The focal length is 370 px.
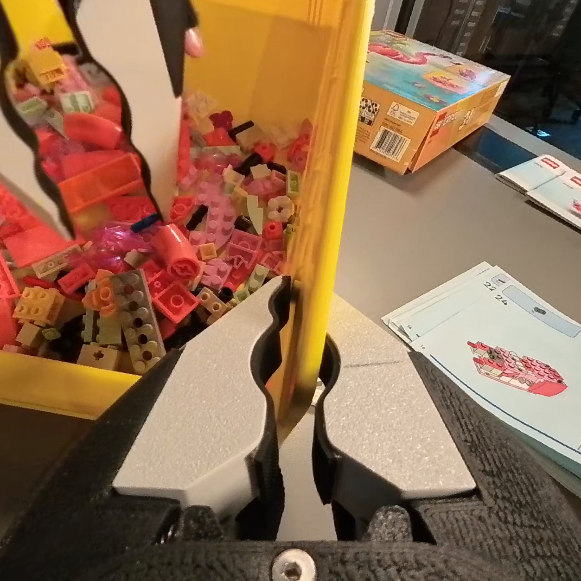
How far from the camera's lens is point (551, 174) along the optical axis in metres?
0.436

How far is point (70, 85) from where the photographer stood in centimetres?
23.2

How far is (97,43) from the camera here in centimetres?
13.4

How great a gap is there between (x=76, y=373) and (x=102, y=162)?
12.5 cm

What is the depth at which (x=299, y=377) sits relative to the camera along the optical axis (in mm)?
97

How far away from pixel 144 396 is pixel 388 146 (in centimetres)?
34.8

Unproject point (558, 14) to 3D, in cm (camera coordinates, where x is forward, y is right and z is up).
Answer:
(339.1, 234.5, 239.9)

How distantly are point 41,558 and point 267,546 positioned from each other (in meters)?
0.034

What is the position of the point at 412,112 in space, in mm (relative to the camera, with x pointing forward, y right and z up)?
(349, 111, 160)

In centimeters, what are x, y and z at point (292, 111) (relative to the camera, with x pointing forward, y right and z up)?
(24.4, 0.2, 11.2)

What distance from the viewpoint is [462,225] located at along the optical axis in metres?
0.334

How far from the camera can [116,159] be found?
7.93 inches

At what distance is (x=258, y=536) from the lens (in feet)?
0.464

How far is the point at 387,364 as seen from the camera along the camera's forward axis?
9.0 centimetres

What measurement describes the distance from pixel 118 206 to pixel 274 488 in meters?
0.164

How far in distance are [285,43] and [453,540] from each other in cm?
29.5

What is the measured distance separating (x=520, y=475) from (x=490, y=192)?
1.276 feet

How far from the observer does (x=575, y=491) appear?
0.167 m
